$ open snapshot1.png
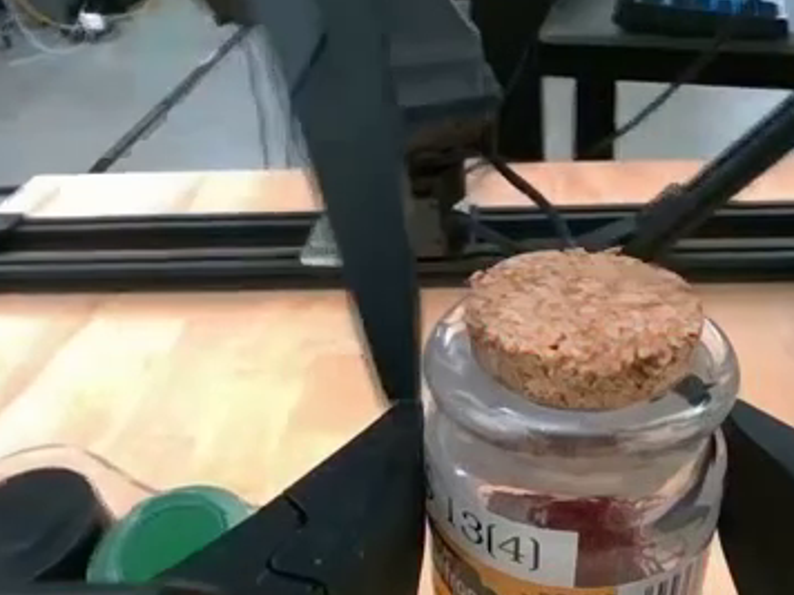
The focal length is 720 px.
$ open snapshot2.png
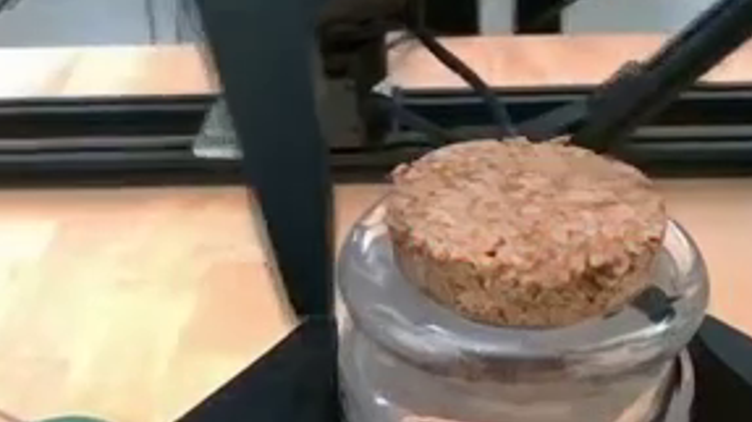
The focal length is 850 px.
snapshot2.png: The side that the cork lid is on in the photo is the right.
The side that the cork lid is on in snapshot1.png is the right.
